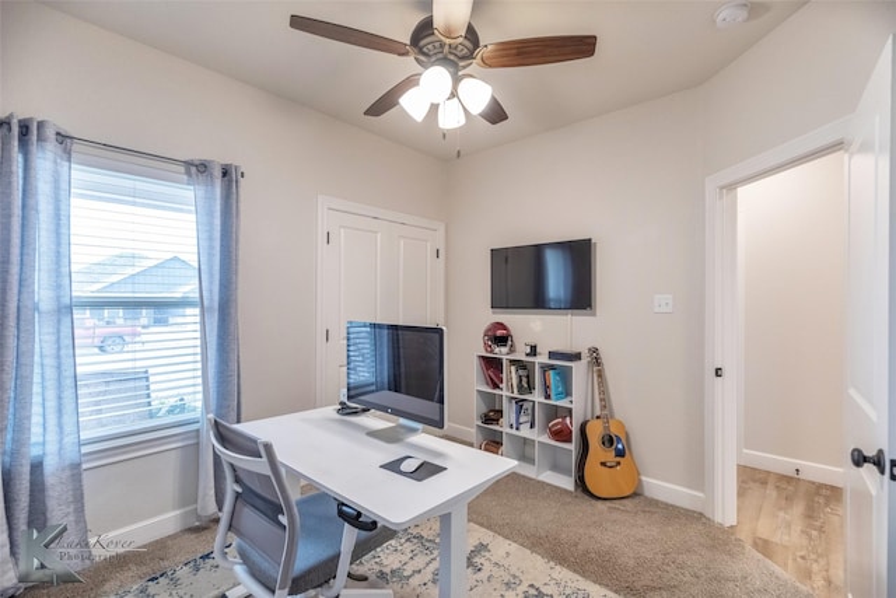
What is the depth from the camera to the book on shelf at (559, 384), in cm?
294.1
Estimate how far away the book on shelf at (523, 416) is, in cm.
311.0
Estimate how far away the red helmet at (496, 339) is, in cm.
333.2
